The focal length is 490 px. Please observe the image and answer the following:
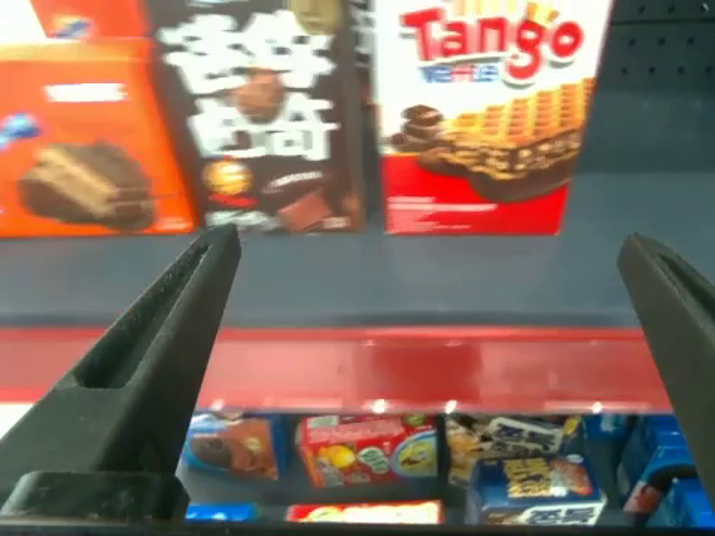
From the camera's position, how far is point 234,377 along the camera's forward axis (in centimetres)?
23.8

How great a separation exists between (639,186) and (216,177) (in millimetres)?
257

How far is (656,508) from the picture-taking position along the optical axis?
1.677 feet

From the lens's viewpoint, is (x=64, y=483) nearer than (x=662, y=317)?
Yes

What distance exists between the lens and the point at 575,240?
265 millimetres

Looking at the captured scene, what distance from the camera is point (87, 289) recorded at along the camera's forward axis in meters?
0.263

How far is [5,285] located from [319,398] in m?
0.177

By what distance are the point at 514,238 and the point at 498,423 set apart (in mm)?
274

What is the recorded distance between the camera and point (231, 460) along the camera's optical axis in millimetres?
574

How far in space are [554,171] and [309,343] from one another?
148 millimetres

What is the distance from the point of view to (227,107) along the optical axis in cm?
24.0

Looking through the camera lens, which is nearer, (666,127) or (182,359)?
(182,359)

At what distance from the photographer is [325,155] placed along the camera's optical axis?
0.250 metres

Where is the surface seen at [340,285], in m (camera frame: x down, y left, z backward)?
(0.009, 0.008, -0.248)

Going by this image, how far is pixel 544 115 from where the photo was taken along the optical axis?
0.742 ft

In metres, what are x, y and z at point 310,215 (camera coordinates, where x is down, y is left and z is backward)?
(-0.029, 0.025, -0.274)

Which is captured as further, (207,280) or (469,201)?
(469,201)

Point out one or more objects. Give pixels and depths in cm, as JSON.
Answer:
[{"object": "Tango box", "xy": [487, 110], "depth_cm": 22.7}]
